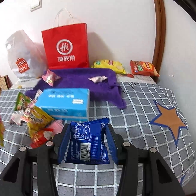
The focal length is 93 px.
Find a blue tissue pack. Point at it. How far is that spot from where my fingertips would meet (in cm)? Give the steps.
Where the fingertips would meet: pixel (89, 128), depth ≈ 12.9 cm
Blue tissue pack: pixel (65, 104), depth ≈ 23.2 cm
Ahead = object depth - fingertip depth = 23.2 - 12.9 = 10.3 cm
Right of the fingertips ≈ -6.0 cm
Down from the fingertips ≈ -3.2 cm
Straight-line distance = sqrt(ahead^2 + right^2 + down^2) = sqrt(10.3^2 + (-6.0)^2 + (-3.2)^2) = 12.3 cm
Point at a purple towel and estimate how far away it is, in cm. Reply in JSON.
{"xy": [80, 78], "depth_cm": 43.2}
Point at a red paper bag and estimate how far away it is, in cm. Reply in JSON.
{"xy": [65, 47], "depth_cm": 39.4}
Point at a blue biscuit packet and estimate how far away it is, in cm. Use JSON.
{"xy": [88, 143], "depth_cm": 9.8}
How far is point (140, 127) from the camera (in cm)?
22.2
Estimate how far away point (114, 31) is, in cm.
42.0
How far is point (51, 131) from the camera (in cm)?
20.7
